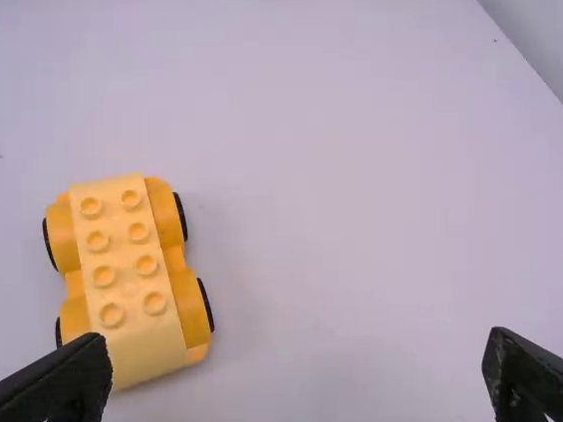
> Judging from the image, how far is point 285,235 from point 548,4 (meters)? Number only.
0.362
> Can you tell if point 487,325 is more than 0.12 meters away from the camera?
yes
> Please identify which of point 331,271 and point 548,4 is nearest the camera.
point 331,271
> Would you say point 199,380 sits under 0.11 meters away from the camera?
no
